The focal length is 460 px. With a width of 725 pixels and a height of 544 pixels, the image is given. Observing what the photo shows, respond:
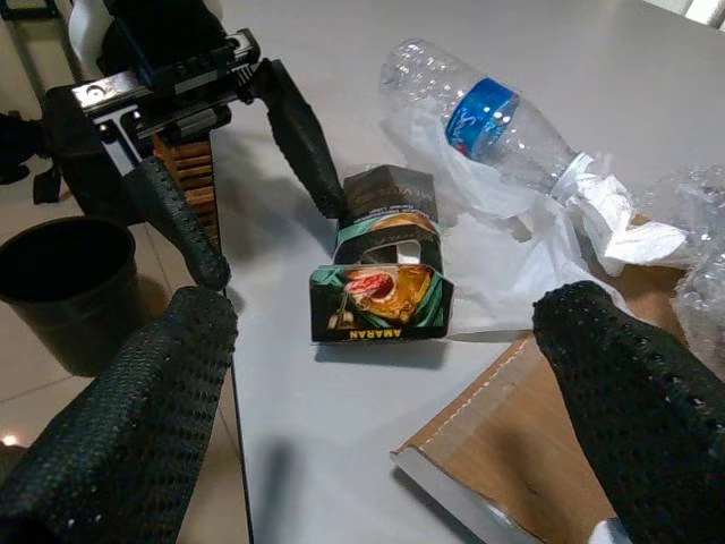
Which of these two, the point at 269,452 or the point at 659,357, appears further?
the point at 269,452

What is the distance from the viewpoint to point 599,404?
77 millimetres

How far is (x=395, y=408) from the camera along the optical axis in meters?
0.153

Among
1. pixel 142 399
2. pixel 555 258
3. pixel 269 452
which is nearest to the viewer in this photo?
pixel 142 399

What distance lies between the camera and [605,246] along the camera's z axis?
0.197 m

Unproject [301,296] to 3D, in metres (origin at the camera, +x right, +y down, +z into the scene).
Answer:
(-0.025, 0.013, 0.190)

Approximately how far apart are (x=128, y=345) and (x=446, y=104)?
9.18 inches

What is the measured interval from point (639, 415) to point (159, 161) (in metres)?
0.172

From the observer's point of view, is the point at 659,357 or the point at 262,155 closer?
the point at 659,357

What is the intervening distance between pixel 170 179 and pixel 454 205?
5.25 inches

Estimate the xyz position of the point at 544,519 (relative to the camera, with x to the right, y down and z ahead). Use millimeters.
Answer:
(49, 69, 121)

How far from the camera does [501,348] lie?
6.87 inches

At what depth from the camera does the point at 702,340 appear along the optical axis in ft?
0.538

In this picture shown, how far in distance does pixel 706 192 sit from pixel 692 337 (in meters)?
0.071

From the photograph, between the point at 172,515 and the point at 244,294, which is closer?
the point at 172,515

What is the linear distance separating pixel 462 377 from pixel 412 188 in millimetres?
88

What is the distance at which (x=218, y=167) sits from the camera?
0.259 meters

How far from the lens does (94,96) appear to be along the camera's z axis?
0.538ft

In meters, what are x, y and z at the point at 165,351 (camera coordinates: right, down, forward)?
(-0.030, 0.013, 0.070)

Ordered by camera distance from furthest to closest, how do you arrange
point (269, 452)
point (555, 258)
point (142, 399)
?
point (555, 258), point (269, 452), point (142, 399)

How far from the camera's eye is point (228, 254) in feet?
0.672

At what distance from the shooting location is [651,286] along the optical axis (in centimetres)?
19.8

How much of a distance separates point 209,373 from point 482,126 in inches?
8.48
